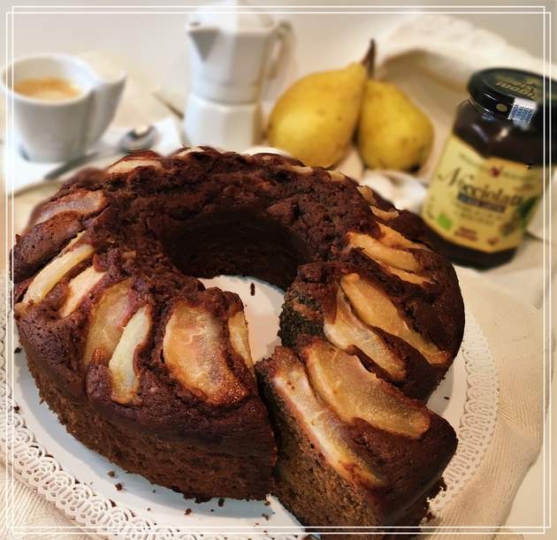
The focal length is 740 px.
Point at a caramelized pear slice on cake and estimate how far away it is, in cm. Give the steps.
Pixel: (318, 421)
Edges: (272, 355), (368, 486)
Span in pixels = √((368 − 272)² + (486 − 355)²) = 162 px
Physical span ≈ 7.8 cm
Distance = focal length × physical span ÷ span in pixels = 740 × 7.8 ÷ 162 = 35.6 cm
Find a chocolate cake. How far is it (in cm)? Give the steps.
Pixel: (196, 338)
Edges: (16, 243), (454, 437)
Span in pixels = √((454 − 16)² + (437 − 243)²) = 479 px
Physical span ≈ 25.4 cm
Distance = focal length × physical span ÷ span in pixels = 740 × 25.4 ÷ 479 = 39.2 cm
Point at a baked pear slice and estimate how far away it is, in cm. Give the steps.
Pixel: (359, 392)
Edges: (299, 350), (423, 433)
Span in pixels = √((423 − 299)² + (433 − 350)²) = 149 px
Physical span ≈ 7.3 cm
Distance = focal length × physical span ÷ span in pixels = 740 × 7.3 ÷ 149 = 36.3 cm
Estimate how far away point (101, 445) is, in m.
0.39
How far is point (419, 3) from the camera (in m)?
0.47
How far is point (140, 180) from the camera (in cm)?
44.8
